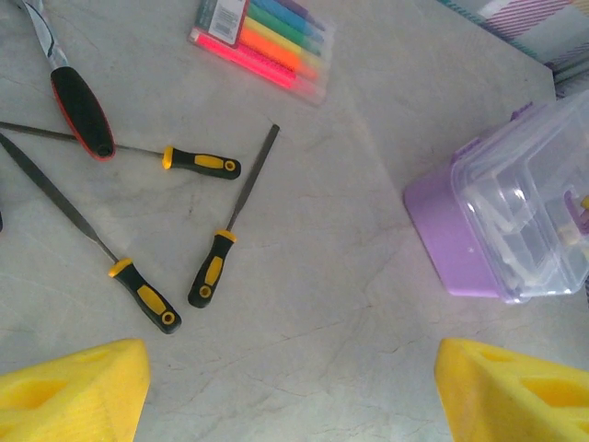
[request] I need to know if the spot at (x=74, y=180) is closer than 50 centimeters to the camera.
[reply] Yes
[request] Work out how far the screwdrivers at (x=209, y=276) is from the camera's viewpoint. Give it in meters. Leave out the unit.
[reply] 0.262
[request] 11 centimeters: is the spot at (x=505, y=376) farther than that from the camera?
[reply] No
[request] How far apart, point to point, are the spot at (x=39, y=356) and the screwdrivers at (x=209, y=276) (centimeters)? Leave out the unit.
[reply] 11.3
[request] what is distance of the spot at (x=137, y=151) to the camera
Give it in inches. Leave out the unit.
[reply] 10.5
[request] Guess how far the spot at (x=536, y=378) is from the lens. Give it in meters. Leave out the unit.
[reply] 0.070
